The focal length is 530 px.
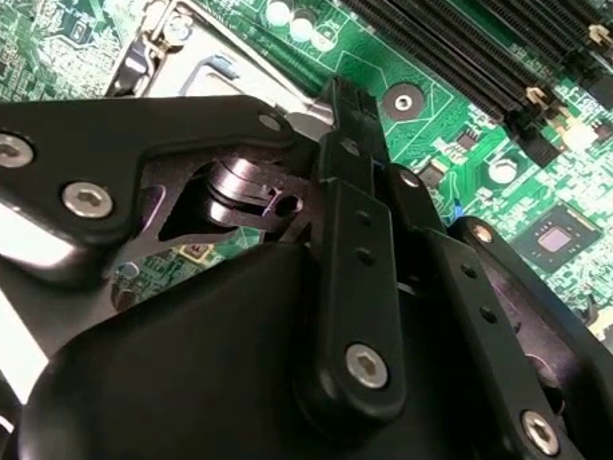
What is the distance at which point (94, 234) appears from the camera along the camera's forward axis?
70 mm

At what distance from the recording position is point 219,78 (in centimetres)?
15.0

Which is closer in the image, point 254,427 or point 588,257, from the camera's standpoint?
point 254,427

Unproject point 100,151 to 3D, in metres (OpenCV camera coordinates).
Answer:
(-0.032, -0.012, 0.082)

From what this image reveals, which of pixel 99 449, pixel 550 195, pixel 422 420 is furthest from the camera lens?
pixel 550 195

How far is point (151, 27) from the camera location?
0.146 m

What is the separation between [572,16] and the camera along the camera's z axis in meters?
0.131

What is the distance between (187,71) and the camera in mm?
150

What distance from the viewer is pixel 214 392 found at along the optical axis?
6.4 cm

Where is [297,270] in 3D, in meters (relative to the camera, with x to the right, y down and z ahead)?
(-0.002, 0.007, 0.090)

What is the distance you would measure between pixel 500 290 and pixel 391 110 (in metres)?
0.065

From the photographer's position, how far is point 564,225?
17.5 centimetres

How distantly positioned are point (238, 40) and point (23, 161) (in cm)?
8.9

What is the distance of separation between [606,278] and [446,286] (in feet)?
0.399

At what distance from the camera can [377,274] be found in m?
0.089

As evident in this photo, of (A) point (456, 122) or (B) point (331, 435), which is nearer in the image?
(B) point (331, 435)

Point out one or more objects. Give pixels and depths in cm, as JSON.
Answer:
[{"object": "socket", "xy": [207, 70], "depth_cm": 14.9}]

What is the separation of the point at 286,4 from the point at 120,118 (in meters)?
0.067
